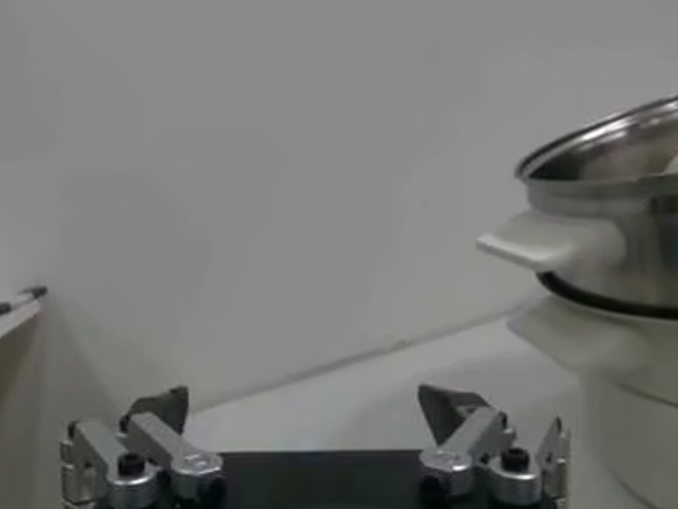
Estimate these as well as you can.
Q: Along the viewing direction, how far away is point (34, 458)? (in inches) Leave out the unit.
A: 29
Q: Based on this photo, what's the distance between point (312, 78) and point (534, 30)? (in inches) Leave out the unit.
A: 10
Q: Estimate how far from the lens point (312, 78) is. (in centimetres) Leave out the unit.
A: 66
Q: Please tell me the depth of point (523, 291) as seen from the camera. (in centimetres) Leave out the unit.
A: 74
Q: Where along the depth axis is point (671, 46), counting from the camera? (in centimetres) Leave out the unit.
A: 68
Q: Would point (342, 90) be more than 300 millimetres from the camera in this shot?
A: yes
